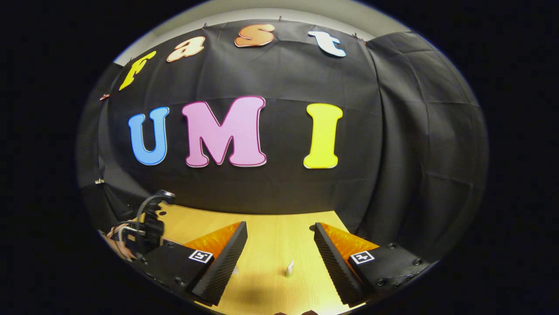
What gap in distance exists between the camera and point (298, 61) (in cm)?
46.0

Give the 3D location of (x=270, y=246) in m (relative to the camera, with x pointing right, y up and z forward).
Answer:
(-0.040, -0.367, 0.437)

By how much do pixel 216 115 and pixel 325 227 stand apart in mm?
542

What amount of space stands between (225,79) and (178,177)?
545 millimetres

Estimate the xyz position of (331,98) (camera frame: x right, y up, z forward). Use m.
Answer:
(0.219, 0.304, 0.515)

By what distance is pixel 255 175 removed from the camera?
56.1 cm

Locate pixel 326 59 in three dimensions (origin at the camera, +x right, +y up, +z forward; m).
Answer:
(0.217, 0.544, 0.465)

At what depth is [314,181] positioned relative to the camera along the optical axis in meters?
0.592

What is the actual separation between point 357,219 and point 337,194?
0.305m

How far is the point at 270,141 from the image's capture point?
528 mm

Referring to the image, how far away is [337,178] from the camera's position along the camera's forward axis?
23.69 inches

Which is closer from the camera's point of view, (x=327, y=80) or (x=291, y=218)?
(x=327, y=80)

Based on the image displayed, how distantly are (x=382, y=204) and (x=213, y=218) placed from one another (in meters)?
0.910

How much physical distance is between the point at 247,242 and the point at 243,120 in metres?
0.542

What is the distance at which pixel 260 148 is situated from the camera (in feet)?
1.742

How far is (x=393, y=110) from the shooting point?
0.491 meters

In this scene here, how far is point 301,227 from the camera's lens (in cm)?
55.7

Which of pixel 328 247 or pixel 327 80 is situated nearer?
pixel 328 247

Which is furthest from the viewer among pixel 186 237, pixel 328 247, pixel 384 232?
pixel 384 232

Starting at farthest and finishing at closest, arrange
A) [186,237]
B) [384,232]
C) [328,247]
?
[384,232] → [186,237] → [328,247]

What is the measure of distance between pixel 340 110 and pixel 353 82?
0.670ft

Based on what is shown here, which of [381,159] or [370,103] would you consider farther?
[381,159]

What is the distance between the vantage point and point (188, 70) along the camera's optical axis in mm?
402
